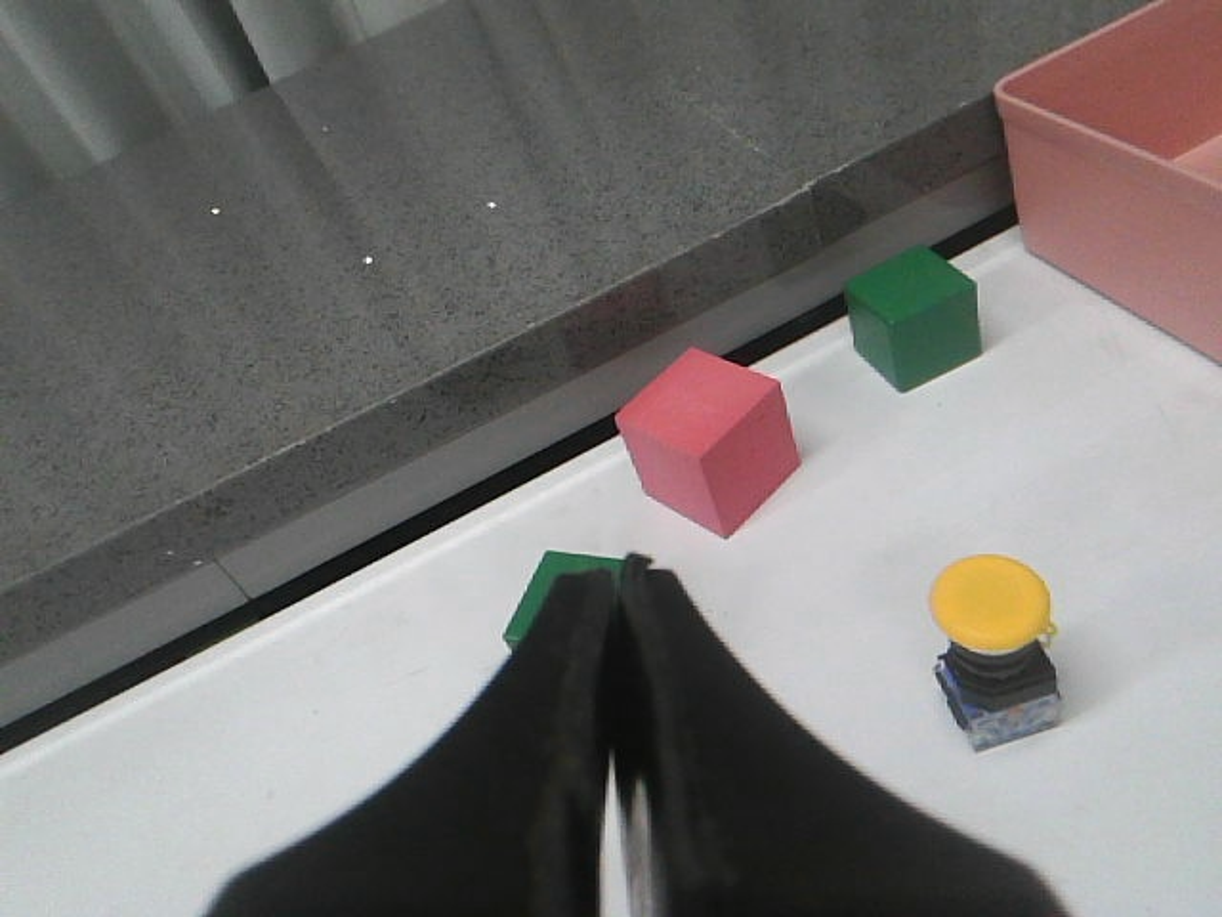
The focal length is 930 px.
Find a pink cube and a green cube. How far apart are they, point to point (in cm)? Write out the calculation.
Pink cube: at (707, 430), depth ≈ 44.2 cm
Green cube: at (913, 319), depth ≈ 47.3 cm
Difference in the image plane ≈ 12.0 cm
Depth difference = 47.3 − 44.2 = 3.1 cm
Straight-line distance = √(difference in the image plane² + depth difference²) = √(12.0² + 3.1²) = 12.4 cm
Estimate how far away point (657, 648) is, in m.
0.096
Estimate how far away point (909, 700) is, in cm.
38.0
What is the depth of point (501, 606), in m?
0.485
